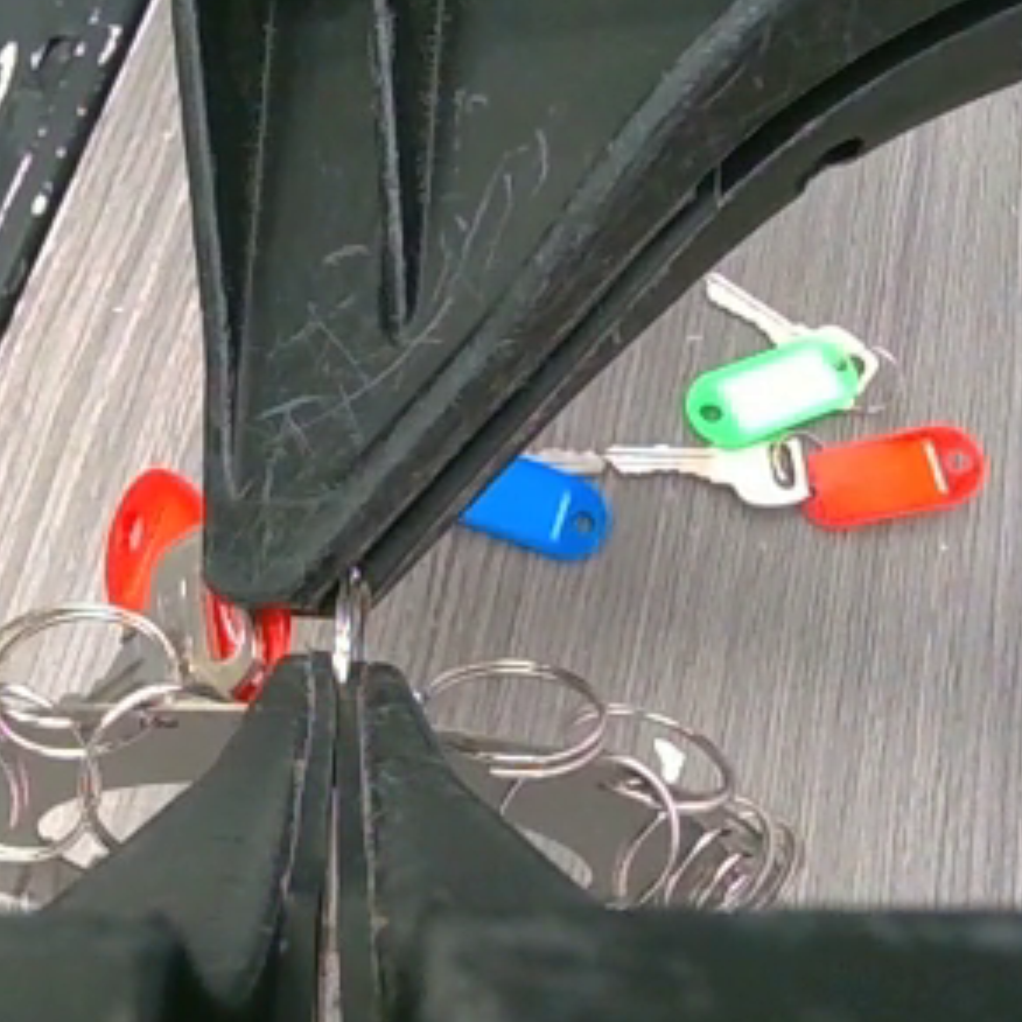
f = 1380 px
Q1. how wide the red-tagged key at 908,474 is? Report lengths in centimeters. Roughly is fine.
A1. 2 centimeters

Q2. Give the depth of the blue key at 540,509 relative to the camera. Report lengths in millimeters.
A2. 346 millimeters

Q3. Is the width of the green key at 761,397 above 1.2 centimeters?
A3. yes

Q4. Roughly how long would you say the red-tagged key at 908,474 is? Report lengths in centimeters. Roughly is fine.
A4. 5 centimeters

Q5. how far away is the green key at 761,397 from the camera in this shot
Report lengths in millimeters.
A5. 364 millimeters

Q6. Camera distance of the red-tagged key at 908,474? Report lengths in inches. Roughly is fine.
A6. 14 inches

